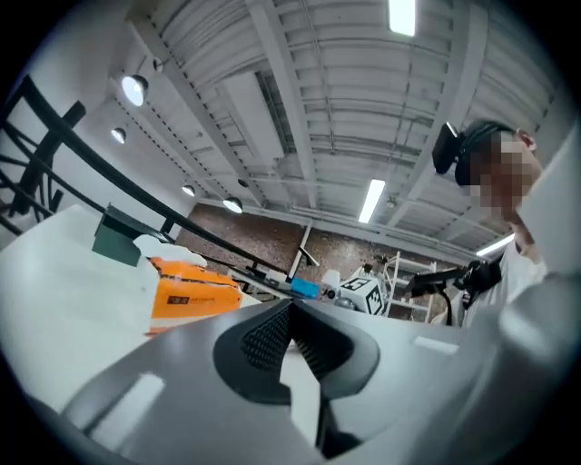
point (194, 200) distance to camera	17.9 feet.
point (372, 163) distance to camera	6.8 feet.
point (301, 202) compared to point (260, 117), nearer	Point (260, 117).
measured depth of point (418, 229)	9.5 feet.
point (317, 220) range from camera	13.1 feet.
